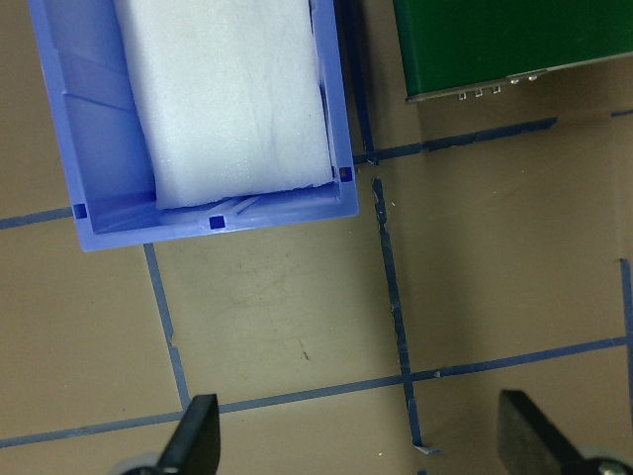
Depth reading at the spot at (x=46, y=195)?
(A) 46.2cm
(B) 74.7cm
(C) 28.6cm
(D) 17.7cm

A

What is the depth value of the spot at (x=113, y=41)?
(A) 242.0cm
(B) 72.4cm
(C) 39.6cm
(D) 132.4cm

C

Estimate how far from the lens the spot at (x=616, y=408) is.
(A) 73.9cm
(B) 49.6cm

B

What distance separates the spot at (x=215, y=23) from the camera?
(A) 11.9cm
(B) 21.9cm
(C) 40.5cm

C

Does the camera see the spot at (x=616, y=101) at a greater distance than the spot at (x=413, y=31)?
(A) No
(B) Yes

B

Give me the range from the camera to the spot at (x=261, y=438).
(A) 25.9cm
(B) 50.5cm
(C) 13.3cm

B

